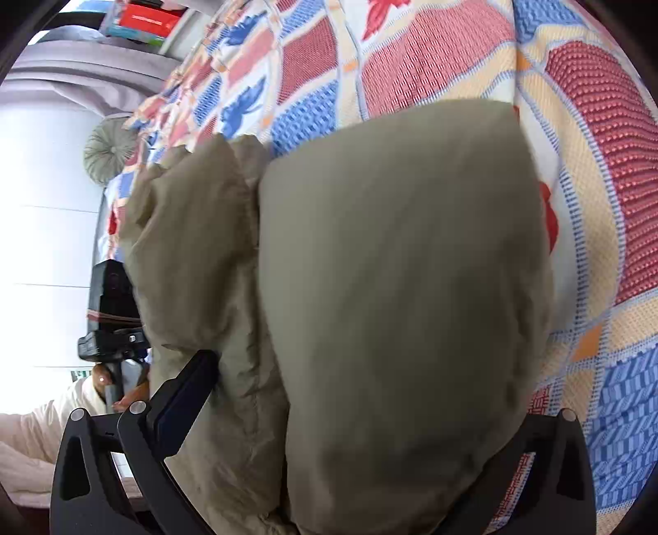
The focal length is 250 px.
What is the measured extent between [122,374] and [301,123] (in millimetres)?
325

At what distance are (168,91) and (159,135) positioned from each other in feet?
0.70

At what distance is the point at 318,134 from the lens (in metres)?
0.19

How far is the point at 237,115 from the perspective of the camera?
1.047ft

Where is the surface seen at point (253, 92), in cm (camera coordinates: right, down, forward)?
(-10.6, -29.0, 29.8)

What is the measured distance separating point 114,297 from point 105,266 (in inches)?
1.39

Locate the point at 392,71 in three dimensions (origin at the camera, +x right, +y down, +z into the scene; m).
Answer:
(0.054, -0.163, 0.140)

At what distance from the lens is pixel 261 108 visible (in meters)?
0.27

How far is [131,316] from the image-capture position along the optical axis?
229 mm

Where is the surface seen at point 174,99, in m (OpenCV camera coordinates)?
(-0.467, -0.575, 0.542)

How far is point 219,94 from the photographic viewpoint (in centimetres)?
39.2

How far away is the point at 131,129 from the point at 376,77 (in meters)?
1.23

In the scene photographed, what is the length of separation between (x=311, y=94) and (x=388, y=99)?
105mm

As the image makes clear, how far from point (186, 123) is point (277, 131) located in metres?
0.42

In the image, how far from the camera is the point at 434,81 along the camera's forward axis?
0.12 m

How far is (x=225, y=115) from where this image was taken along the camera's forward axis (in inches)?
13.92

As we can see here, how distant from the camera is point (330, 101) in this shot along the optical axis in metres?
0.19

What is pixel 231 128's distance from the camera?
1.061 feet
